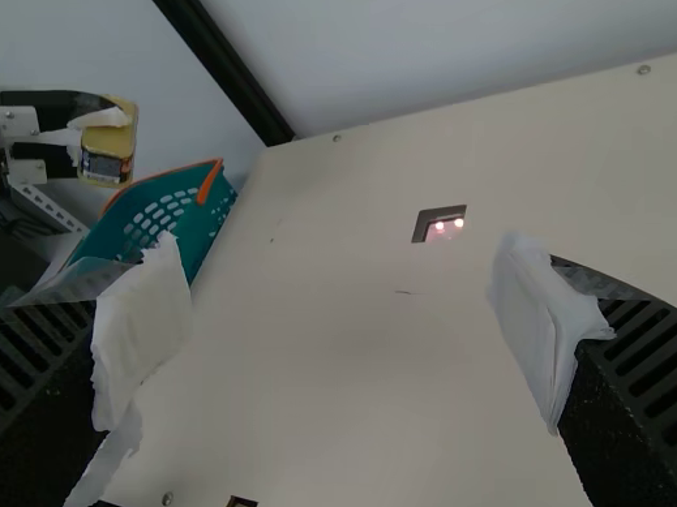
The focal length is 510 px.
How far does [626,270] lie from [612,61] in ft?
1.12

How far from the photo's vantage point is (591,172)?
528mm

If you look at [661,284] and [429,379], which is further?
[429,379]

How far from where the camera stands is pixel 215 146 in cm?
105.9

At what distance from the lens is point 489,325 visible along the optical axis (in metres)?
0.48

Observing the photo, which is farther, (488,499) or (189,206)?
(189,206)

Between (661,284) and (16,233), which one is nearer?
(661,284)

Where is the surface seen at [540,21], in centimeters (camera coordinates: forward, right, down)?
(63.8, 25.6, -29.4)

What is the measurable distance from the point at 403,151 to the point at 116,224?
582mm

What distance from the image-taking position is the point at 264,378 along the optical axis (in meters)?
0.60

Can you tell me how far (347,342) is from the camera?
0.56m

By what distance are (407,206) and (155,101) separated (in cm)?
60.6

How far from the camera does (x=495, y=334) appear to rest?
47.6 cm

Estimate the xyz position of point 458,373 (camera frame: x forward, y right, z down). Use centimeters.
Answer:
(47.0, 11.3, 11.2)

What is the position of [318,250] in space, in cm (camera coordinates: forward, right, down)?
(68.3, -2.5, -0.3)

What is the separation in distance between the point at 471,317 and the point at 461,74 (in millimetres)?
402

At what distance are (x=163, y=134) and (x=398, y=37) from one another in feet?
1.88

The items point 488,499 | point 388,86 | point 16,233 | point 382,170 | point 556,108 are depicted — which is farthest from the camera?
point 16,233

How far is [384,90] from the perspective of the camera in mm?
806

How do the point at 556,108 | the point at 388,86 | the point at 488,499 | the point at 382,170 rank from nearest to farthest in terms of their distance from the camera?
the point at 488,499 < the point at 556,108 < the point at 382,170 < the point at 388,86

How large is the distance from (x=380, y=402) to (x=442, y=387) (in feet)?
0.21

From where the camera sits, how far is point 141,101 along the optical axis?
40.00 inches

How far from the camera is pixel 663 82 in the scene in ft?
1.80
